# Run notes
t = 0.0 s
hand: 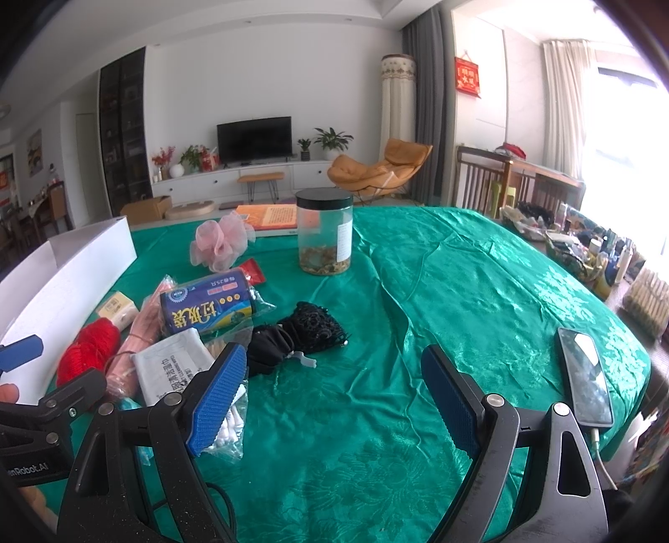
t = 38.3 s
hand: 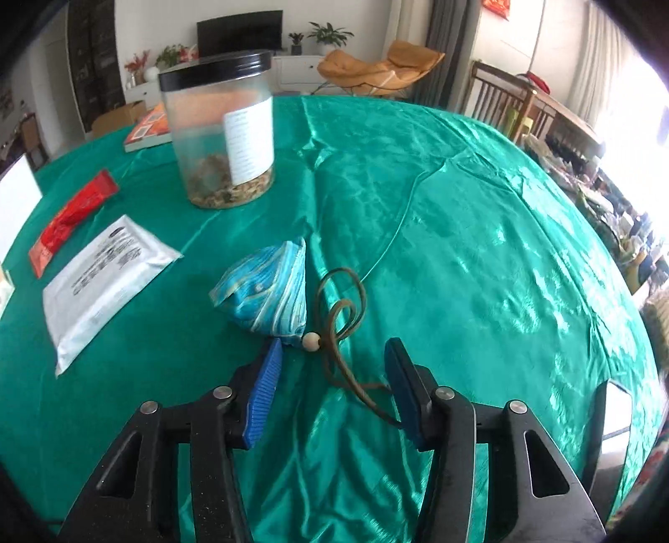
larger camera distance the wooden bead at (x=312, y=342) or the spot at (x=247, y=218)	The spot at (x=247, y=218)
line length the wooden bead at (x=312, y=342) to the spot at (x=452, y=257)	11.8 cm
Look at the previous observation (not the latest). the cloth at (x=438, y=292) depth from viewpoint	33.9 cm
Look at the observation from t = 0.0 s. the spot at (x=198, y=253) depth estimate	36.1 cm
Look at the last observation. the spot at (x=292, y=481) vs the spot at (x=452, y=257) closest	The spot at (x=292, y=481)
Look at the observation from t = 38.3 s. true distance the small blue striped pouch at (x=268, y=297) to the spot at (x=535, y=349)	17.3 cm
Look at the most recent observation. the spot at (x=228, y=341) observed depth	12.4 cm
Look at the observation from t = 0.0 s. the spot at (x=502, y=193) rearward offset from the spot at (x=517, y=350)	138.8 cm
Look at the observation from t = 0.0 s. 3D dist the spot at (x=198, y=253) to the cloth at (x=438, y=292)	35.9 cm
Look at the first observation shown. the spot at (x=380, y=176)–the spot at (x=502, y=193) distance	99.1 cm
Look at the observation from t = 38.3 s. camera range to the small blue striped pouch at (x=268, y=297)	11.1 cm
